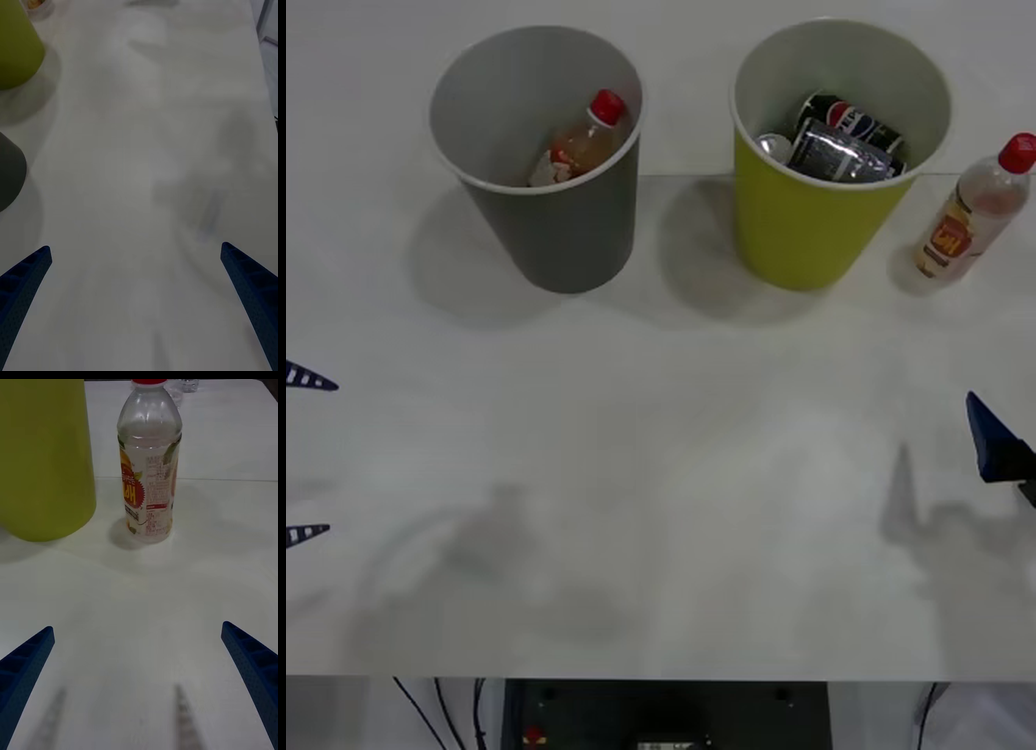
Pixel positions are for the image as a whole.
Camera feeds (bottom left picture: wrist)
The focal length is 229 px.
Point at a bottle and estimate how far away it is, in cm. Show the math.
Pixel: (149, 466)
Edge pixels: (120, 461), (177, 461)
Apparent span = 177 - 120 = 57 px
Actual span ~ 6.3 cm
Depth = focal length * actual span / apparent span = 229 * 6.3 / 57 = 25.3 cm
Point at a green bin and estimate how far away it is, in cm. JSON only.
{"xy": [46, 459], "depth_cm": 25.0}
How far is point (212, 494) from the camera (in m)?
0.395
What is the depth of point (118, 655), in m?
0.234
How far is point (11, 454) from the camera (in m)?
0.231
